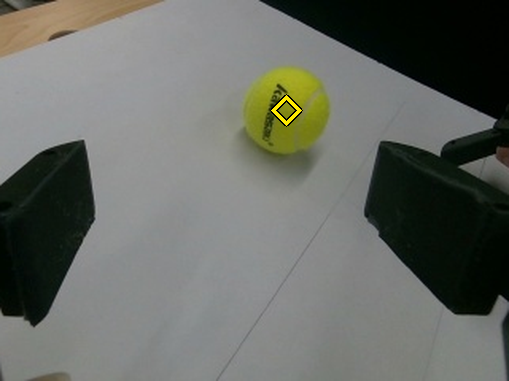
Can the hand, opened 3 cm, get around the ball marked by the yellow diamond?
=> nope
